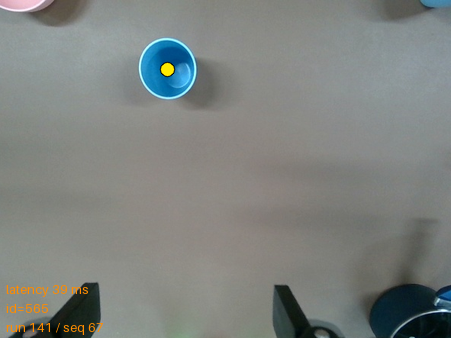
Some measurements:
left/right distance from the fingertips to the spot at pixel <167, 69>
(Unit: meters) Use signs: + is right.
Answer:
-0.055
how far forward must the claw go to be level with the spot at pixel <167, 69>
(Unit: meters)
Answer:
0.357
